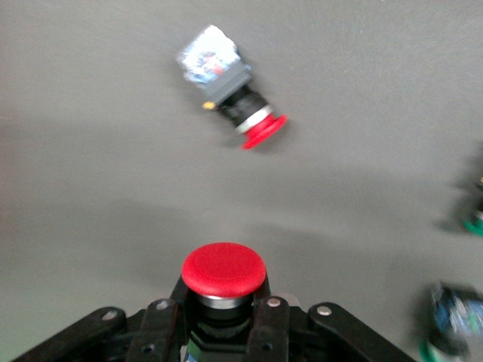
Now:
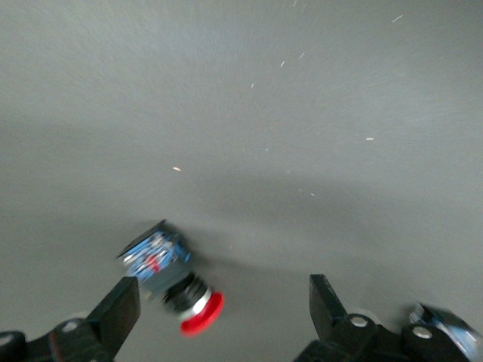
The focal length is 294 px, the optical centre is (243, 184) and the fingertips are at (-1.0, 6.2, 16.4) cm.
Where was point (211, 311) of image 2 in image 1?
[271, 125]
